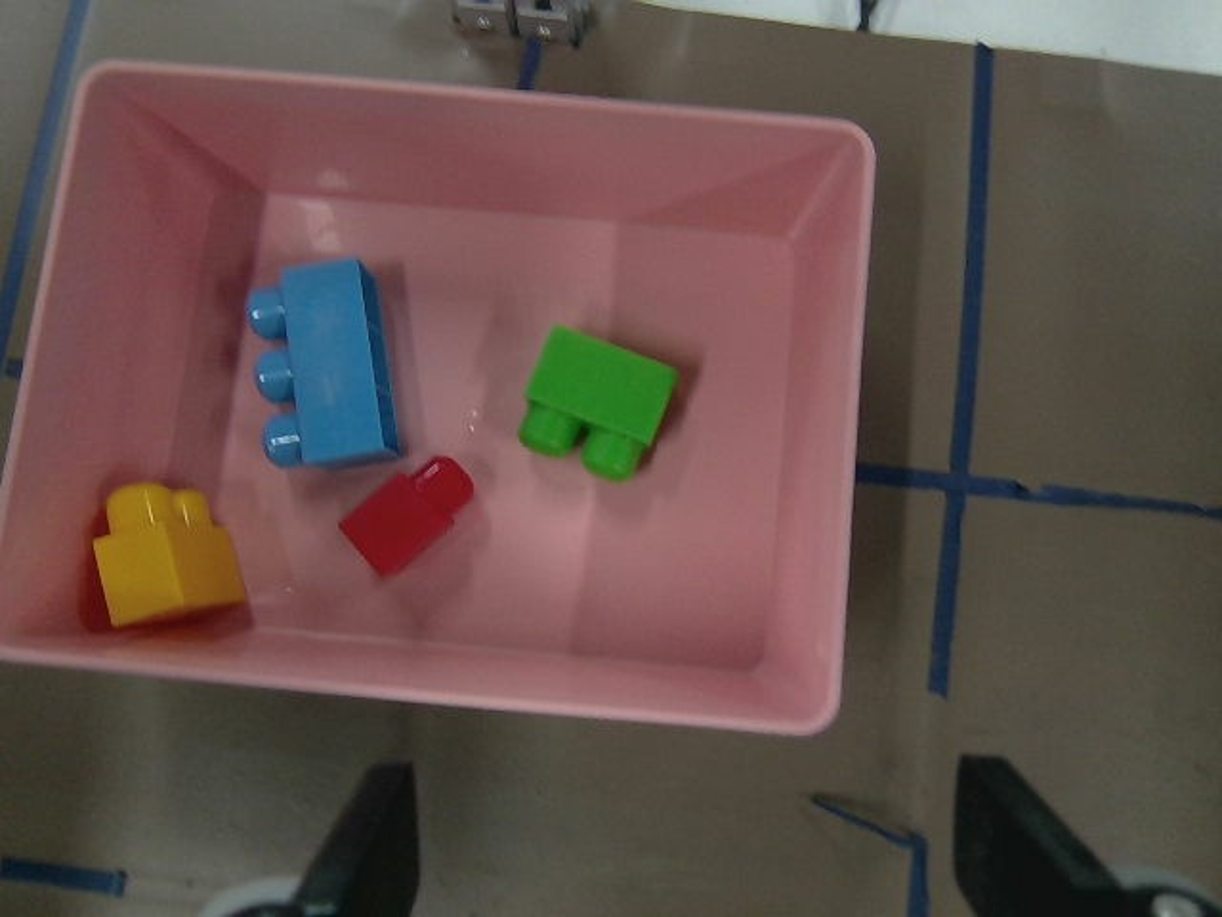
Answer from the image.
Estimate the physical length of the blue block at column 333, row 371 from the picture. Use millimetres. 96 millimetres.
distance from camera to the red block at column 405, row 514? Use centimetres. 40.3 centimetres.
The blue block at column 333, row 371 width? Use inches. 2.4 inches.
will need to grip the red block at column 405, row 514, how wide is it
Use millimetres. 34 millimetres.
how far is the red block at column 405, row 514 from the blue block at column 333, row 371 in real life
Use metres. 0.075 metres.
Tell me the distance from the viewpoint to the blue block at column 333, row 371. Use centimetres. 41.0 centimetres.
